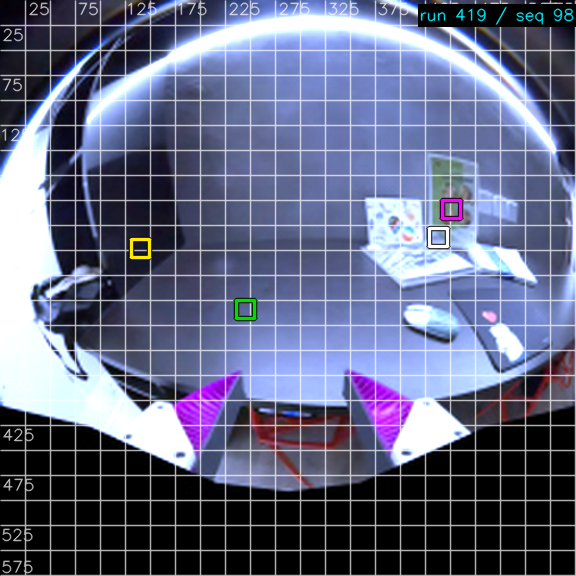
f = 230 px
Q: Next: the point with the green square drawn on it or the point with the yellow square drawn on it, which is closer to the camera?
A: The point with the green square drawn on it
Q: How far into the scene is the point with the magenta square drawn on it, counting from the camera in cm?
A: 55.2 centimetres
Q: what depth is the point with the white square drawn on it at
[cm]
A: 61.2 centimetres
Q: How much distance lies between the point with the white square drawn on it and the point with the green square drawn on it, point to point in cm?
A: 64.2 centimetres
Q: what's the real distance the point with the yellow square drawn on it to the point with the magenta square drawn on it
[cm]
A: 101.8 centimetres
